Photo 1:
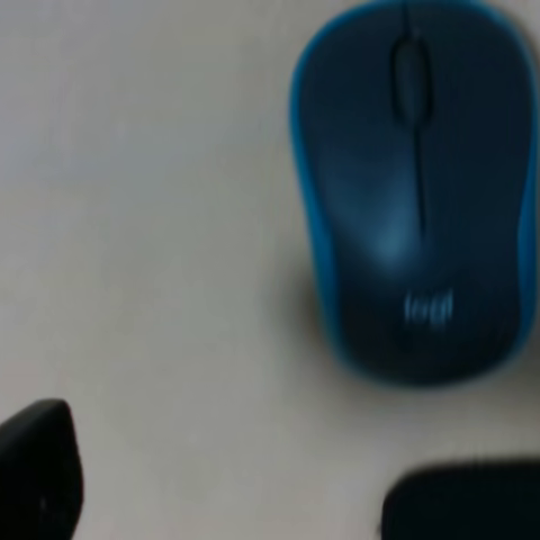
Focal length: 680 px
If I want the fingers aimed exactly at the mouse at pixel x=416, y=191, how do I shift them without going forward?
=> 1.5cm right and 3.4cm up should do it.
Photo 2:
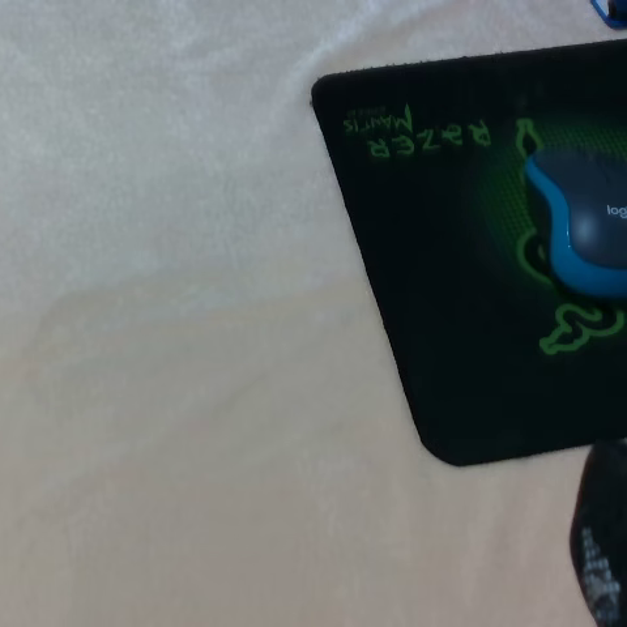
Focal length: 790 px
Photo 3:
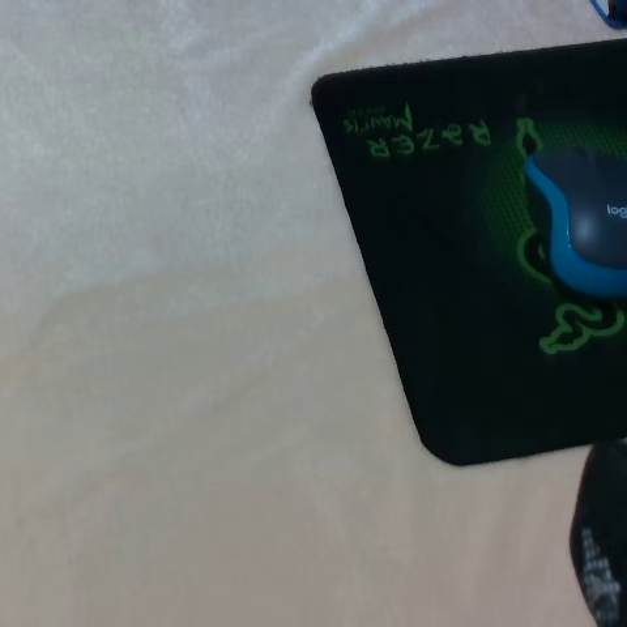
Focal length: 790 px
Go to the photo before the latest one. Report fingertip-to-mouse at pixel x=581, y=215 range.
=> My estimate: 32.5cm.
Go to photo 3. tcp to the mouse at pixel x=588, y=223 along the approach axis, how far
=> The mouse at pixel x=588, y=223: 26.8cm.
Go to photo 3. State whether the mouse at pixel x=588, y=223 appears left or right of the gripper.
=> Going by the photo, right.
